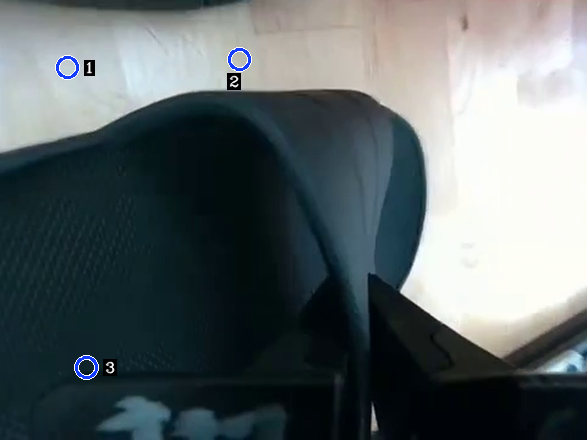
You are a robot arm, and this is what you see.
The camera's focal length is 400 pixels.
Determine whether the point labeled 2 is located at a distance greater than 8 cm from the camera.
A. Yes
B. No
A

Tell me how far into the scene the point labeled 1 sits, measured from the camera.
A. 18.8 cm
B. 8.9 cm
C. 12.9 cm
C

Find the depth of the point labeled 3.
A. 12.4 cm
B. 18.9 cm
A

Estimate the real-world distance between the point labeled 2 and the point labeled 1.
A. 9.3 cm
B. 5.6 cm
B

